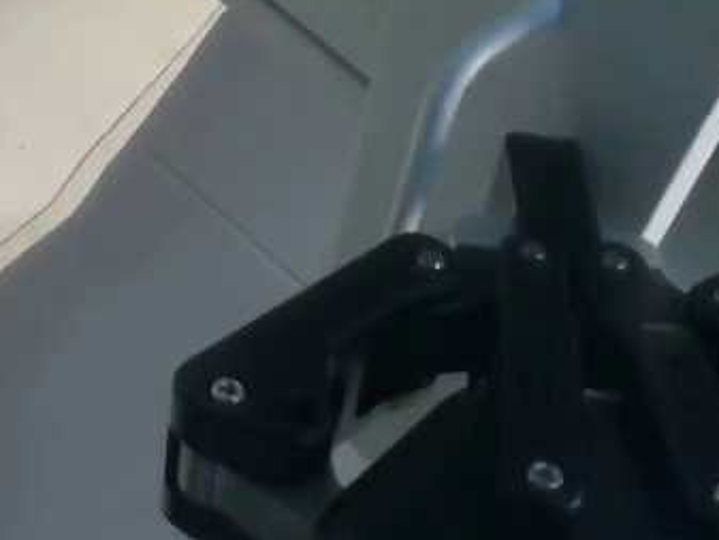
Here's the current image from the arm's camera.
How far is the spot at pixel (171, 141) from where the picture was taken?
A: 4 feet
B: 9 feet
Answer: A
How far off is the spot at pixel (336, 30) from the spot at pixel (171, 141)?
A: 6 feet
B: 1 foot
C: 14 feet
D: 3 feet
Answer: D
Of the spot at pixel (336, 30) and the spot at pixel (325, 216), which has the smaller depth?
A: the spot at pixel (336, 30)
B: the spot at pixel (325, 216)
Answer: A
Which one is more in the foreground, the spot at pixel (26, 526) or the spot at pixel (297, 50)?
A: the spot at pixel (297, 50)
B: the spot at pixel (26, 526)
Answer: A
